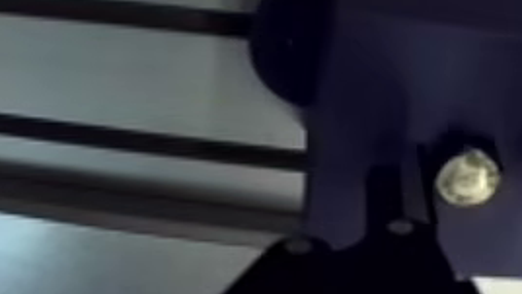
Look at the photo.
I'm about to grab the small silvery bolt at (470, 172). How wide is it?
0.6 inches
